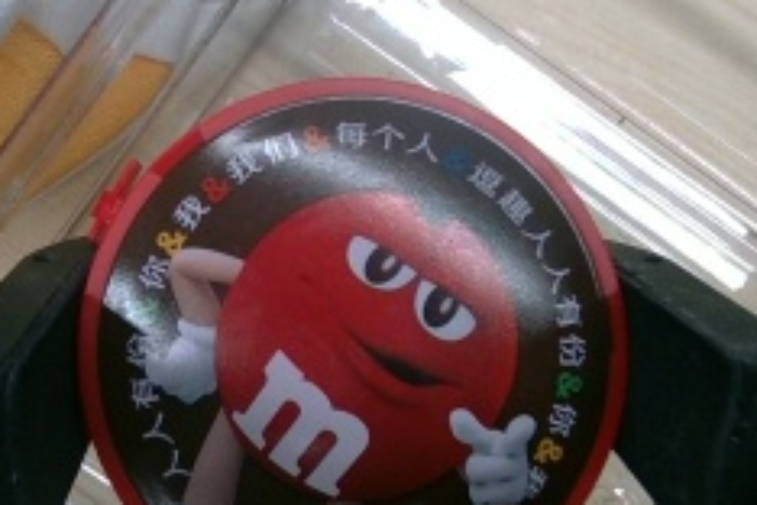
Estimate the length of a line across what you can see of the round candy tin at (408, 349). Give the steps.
Real span ≈ 5.5 cm
Edge pixels: (82, 349), (622, 349)
Span in pixels = 622 − 82 = 540 px
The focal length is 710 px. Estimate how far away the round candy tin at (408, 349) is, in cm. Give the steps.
Depth = focal length × real span ÷ span in pixels = 710 × 5.5 ÷ 540 = 7.2 cm
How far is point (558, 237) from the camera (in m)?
0.070
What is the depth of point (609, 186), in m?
0.163
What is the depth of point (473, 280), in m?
0.069
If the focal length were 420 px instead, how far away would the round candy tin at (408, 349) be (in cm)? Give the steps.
Depth = focal length × real span ÷ span in pixels = 420 × 5.5 ÷ 540 = 4.3 cm
